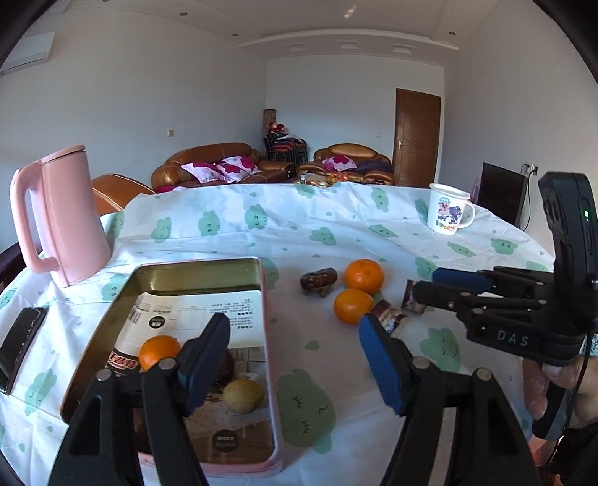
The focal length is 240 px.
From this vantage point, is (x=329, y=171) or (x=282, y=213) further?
(x=329, y=171)

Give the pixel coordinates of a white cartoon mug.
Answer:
[449,209]

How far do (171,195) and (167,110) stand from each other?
273.9 centimetres

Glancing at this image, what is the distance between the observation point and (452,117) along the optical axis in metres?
2.962

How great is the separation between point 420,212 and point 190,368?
1.874 feet

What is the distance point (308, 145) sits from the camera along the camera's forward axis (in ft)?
14.369

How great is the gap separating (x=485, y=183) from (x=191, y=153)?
3.265 meters

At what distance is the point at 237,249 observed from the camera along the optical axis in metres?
0.356

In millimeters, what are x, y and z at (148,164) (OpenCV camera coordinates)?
(-1740, -947, 2197)

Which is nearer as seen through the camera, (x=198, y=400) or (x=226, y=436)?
(x=198, y=400)

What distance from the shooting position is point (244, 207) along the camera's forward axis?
0.450 meters

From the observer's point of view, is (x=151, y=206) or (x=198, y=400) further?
(x=151, y=206)

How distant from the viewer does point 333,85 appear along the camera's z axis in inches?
147.41

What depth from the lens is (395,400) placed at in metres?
0.062

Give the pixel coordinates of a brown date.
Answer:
(318, 279)

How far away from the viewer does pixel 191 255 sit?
0.318 meters

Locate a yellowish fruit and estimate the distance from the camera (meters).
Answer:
(243,394), 0.123 meters

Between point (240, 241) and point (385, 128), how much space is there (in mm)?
4410

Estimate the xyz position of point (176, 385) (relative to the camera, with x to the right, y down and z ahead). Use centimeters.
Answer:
(-4.2, 4.8, 6.1)

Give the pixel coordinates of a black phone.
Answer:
(17, 347)

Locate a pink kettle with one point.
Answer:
(63,217)

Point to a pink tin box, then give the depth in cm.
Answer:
(249,431), 11.7 cm

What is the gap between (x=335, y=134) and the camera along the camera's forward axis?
414.1 cm
